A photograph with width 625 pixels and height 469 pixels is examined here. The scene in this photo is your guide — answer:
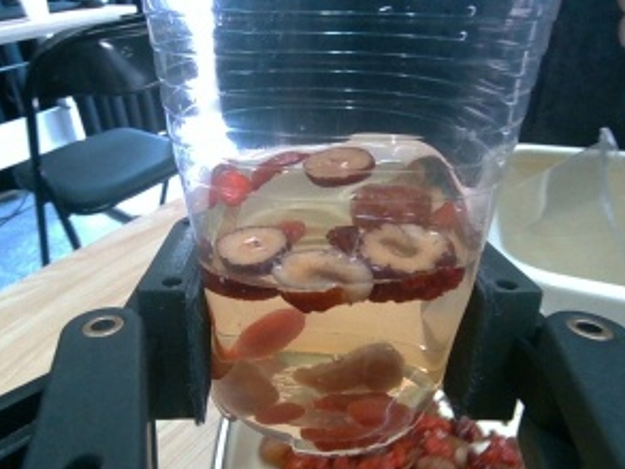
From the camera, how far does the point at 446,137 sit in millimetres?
67

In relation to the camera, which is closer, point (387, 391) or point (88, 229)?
point (387, 391)

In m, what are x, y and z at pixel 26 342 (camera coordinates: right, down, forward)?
(-0.245, 0.093, 0.378)

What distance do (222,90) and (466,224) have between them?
0.138 ft

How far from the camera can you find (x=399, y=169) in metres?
0.07

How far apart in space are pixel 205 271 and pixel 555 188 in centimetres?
27.7

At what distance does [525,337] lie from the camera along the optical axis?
8.1 cm

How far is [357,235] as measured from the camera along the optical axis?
71 mm

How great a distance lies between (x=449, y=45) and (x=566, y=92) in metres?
1.33

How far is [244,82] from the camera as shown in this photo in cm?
6.3

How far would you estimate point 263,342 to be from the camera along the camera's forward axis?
0.262ft

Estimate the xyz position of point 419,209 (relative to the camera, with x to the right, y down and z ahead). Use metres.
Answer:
(0.016, -0.004, 0.071)

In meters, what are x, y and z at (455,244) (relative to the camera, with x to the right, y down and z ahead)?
(0.022, 0.002, 0.075)

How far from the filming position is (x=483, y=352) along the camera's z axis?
0.08m

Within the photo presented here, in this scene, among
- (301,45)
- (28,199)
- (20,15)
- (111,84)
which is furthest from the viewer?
(28,199)

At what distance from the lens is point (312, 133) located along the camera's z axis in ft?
0.21

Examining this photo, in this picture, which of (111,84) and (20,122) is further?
(20,122)

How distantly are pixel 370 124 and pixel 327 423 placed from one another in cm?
5.4

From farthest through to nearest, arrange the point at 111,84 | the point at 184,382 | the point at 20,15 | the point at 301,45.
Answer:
the point at 20,15, the point at 111,84, the point at 184,382, the point at 301,45

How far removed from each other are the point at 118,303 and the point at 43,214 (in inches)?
31.41

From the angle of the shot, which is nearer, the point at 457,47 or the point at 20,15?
the point at 457,47

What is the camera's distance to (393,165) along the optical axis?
0.222 ft
